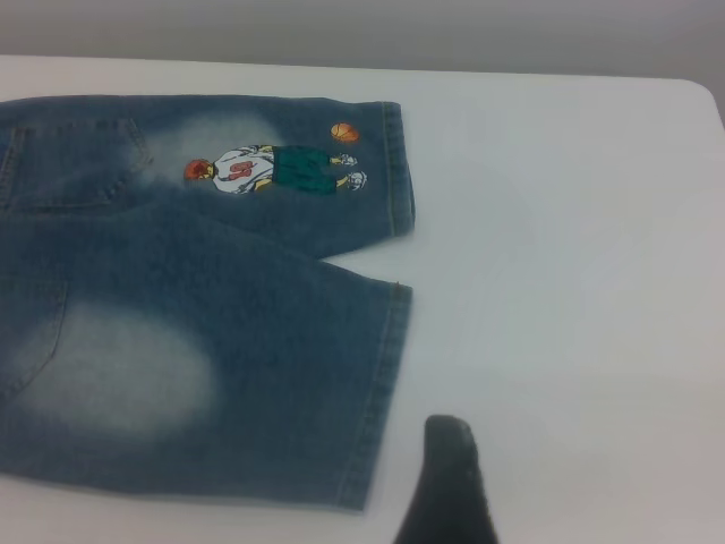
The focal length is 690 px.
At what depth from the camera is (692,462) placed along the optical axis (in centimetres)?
45.2

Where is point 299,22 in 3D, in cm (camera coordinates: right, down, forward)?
(-6.3, -28.3, 76.6)

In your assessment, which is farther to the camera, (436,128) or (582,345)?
(436,128)

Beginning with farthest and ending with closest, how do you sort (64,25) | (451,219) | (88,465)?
(64,25) → (451,219) → (88,465)

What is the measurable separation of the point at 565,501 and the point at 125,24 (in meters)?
0.683

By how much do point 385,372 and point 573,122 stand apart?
348 mm

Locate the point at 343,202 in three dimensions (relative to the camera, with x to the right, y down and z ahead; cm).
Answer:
(-1.1, -6.8, 61.6)

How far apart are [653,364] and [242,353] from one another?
29.7cm

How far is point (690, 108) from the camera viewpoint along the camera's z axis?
0.692 metres

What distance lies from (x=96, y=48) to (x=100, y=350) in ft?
1.544

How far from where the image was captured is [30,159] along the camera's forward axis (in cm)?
65.9

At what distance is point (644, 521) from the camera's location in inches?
16.85

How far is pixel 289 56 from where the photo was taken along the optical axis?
0.799 m

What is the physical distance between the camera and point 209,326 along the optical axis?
1.685 ft

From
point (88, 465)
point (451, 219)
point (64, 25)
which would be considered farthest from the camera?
point (64, 25)

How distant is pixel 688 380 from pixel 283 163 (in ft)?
1.273

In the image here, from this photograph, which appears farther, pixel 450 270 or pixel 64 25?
pixel 64 25

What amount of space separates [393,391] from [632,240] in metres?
0.251

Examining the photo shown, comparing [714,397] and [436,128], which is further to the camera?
[436,128]

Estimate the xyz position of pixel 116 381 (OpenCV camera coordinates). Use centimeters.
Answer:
(-16.7, 7.2, 48.2)

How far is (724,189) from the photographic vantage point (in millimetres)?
616

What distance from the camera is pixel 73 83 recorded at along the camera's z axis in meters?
0.757

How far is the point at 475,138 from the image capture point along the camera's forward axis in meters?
0.673
